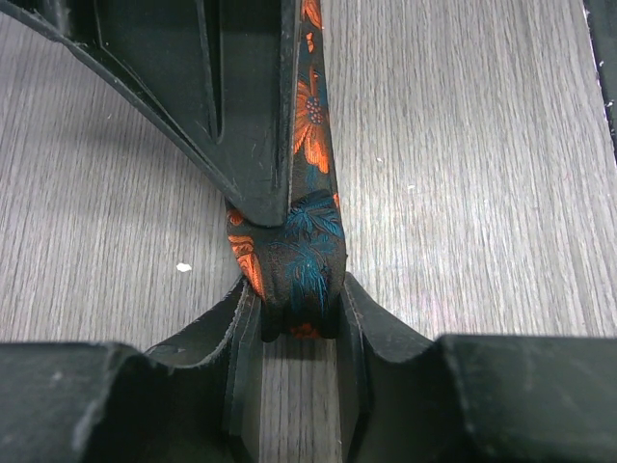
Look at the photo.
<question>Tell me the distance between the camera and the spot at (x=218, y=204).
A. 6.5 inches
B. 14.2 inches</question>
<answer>A</answer>
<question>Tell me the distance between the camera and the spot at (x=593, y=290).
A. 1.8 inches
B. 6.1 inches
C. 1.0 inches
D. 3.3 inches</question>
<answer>B</answer>
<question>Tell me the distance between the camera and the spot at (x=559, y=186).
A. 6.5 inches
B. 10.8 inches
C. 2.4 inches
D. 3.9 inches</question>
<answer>A</answer>
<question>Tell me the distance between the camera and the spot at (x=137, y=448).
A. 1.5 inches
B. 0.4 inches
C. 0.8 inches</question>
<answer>A</answer>
